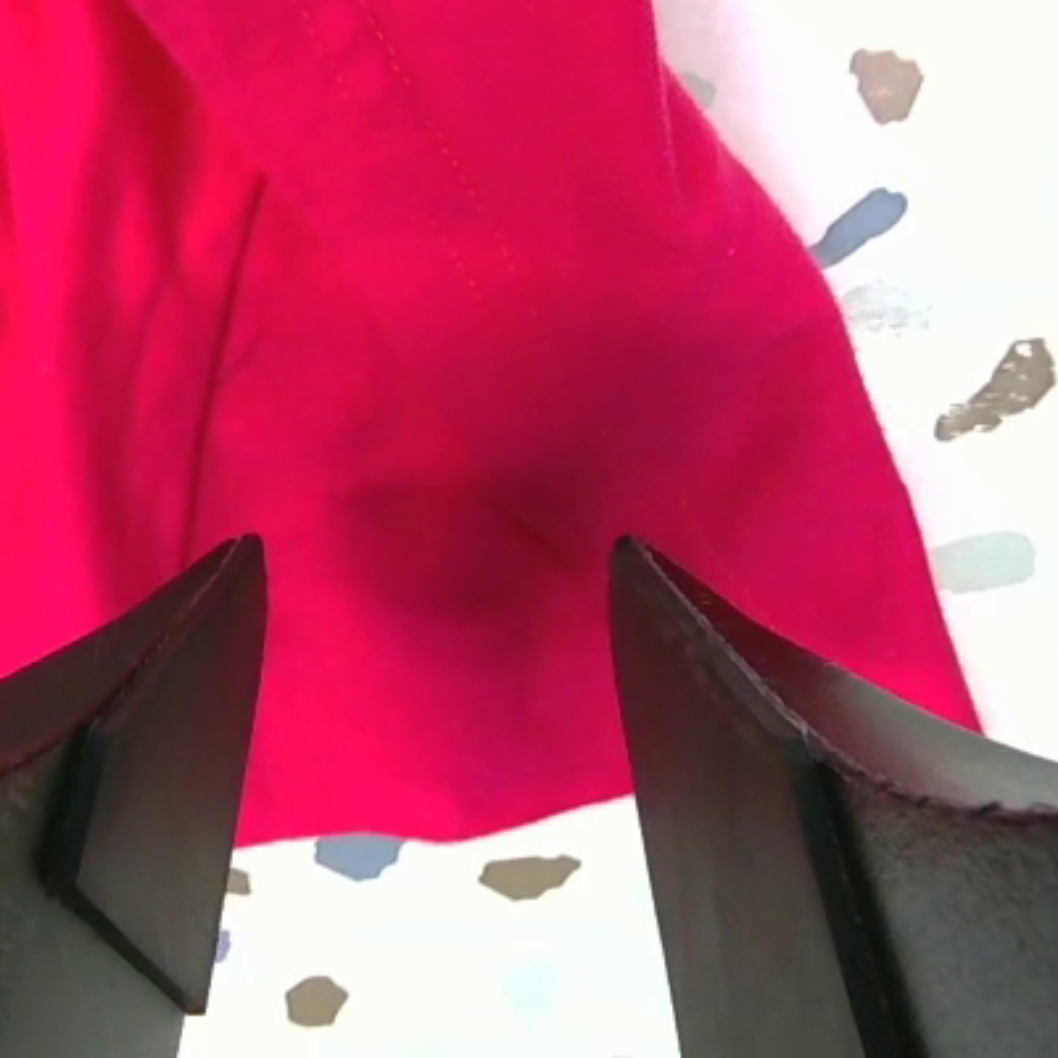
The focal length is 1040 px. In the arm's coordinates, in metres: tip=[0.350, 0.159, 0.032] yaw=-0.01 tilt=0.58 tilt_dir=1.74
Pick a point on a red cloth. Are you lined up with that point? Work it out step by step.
Red cloth: pixel (101, 180)
Going straight down, the gripper lands at: (448, 518)
Error right in the picture ≈ -0.048 m
Error up in the picture ≈ 0.054 m
Picture right, in the arm's axes = (cos(yaw), sin(yaw)) = (cos(-0.01), sin(-0.01)) = (1.000, -0.010)
Picture up, in the arm's axes = (-sin(yaw), cos(yaw)) = (0.010, 1.000)
Move = error right * picture right + error up * picture up = -0.048 * (1.000, -0.010) + 0.054 * (0.010, 1.000) = (-0.047, 0.054) m
Goal = tip + move = (0.350, 0.159) + (-0.047, 0.054) = (0.303, 0.213) m
Distance to move = sqrt((-0.047)^2 + 0.054^2) = 0.072 m
Lined up (within 0.02 m)? 0.072 >= 0.02, so no
